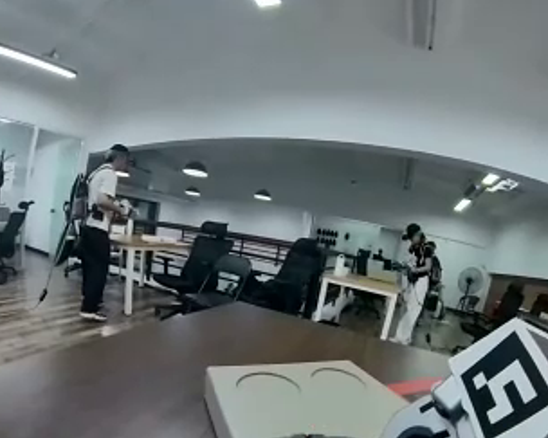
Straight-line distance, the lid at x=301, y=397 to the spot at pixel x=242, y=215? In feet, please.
17.2 ft

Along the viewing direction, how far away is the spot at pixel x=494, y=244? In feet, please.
13.4 ft

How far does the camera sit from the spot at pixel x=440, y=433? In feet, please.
0.5 ft

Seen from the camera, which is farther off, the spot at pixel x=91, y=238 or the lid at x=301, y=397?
The spot at pixel x=91, y=238

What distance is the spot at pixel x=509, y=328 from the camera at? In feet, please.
0.4 ft

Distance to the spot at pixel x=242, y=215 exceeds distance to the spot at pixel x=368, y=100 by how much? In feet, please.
8.8 ft

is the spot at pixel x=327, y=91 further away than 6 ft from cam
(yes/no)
Yes

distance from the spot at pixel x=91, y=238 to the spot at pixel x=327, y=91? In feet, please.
9.1 ft

